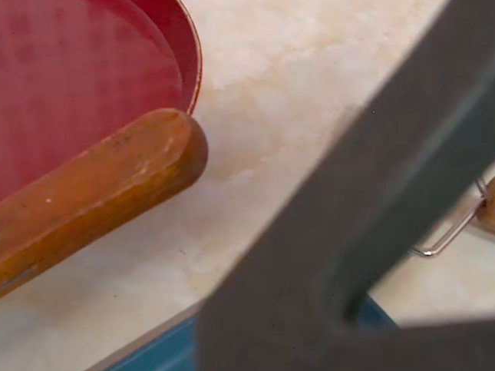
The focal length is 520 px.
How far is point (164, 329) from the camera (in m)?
0.218
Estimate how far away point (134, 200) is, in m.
0.152
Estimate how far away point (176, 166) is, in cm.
15.1
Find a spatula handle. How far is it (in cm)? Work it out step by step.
Position in the image: (149, 160)
Edges: (9, 196), (51, 266)
Size in pixels = √((51 − 9)² + (266 − 196)²) = 82 px
Actual size ≈ 2.4 cm
Distance = focal length × actual size / size in pixels = 520 × 2.4 / 82 = 15.2 cm
